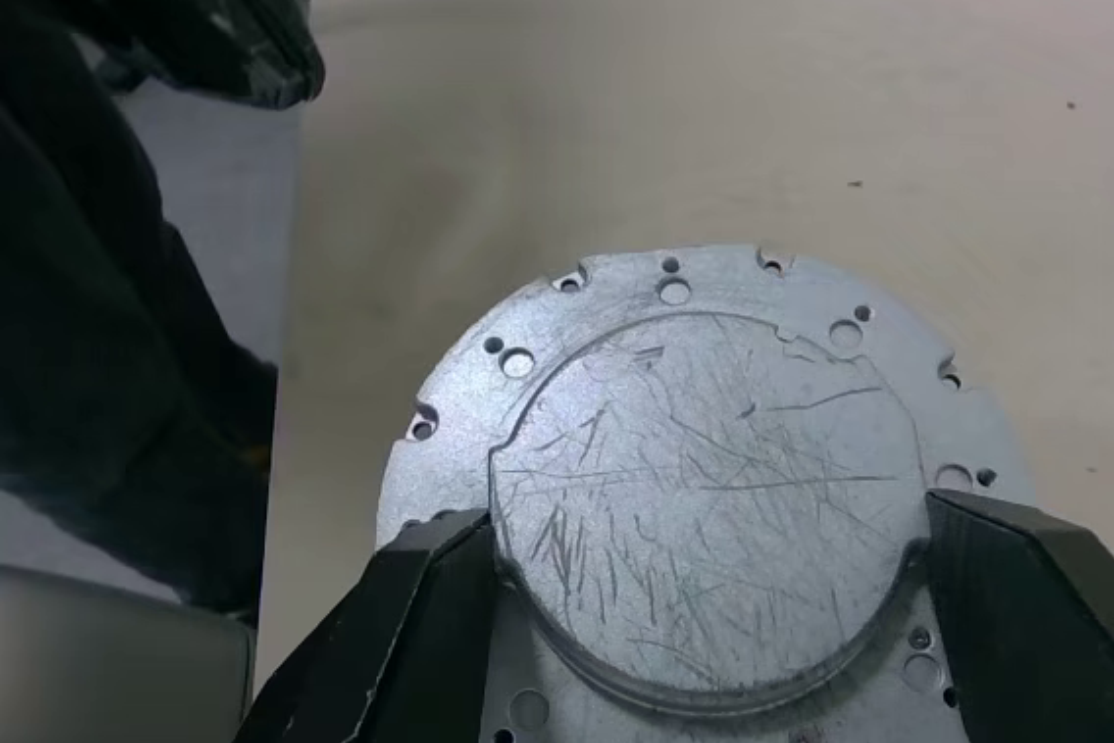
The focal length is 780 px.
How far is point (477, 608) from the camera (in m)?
0.088
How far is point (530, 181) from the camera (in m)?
0.192
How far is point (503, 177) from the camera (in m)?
0.193
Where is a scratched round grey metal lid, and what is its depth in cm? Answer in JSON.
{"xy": [703, 436], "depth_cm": 10.0}
